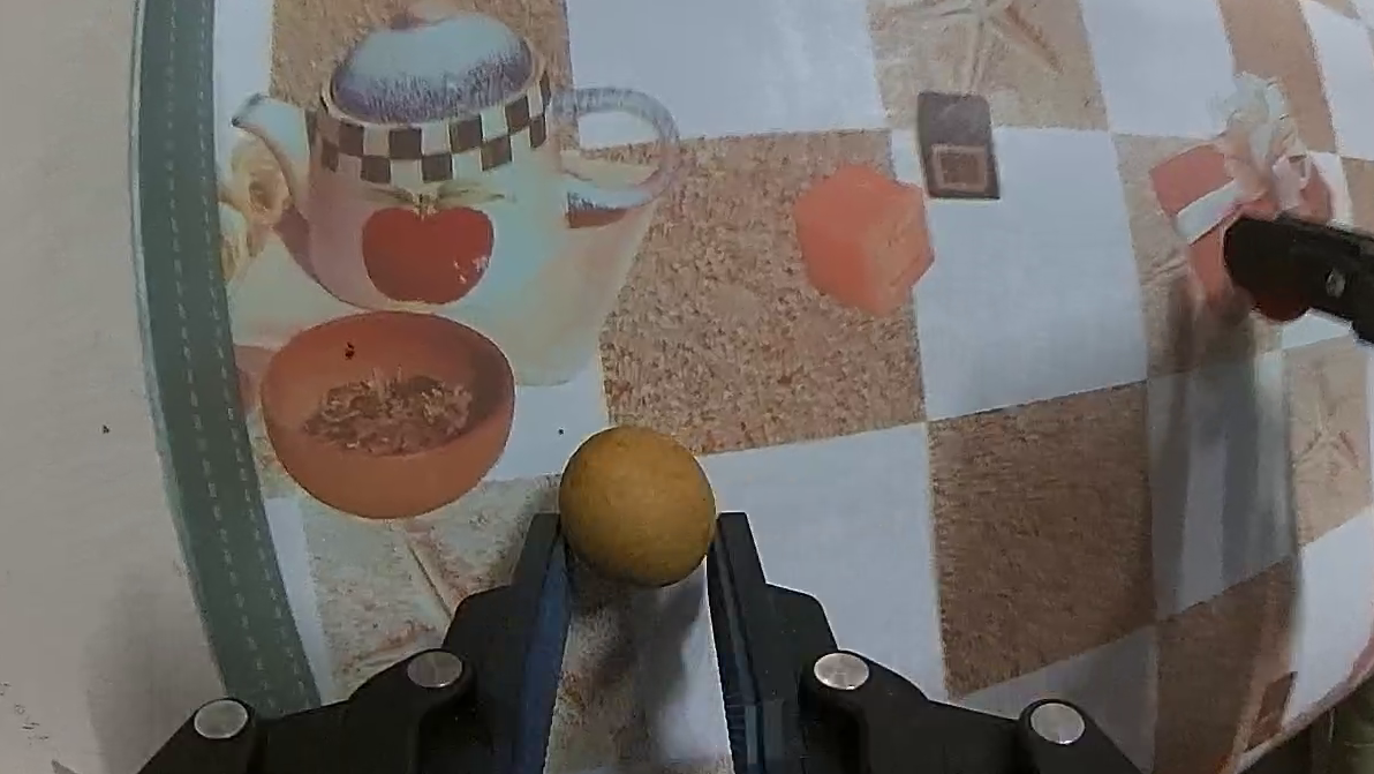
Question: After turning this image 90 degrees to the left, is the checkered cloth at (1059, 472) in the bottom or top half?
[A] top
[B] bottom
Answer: A

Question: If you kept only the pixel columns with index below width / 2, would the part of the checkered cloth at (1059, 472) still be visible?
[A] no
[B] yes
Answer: A

